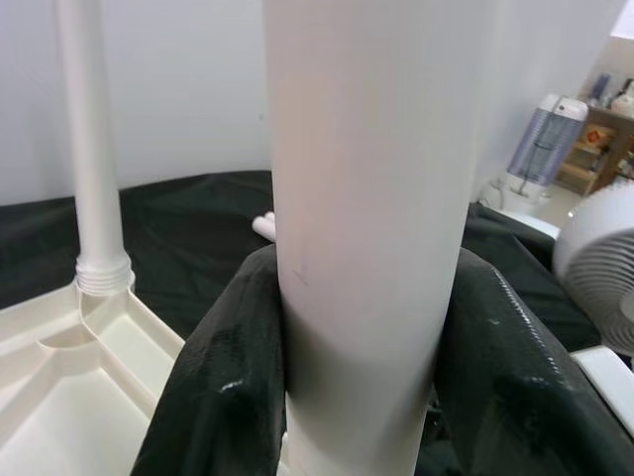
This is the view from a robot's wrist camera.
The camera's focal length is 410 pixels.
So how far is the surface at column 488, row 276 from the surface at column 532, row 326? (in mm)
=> 12 millimetres.
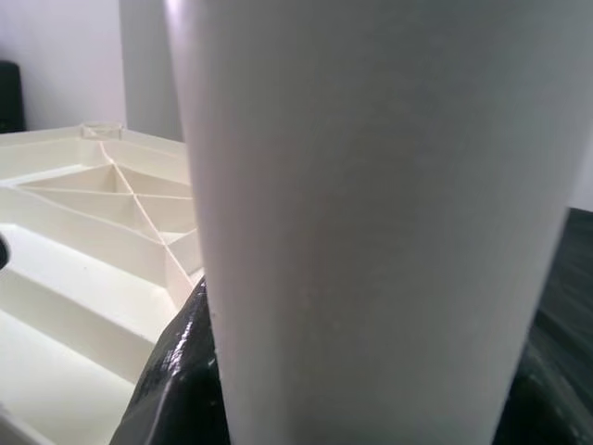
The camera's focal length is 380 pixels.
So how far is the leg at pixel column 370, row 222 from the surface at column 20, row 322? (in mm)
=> 240 millimetres.
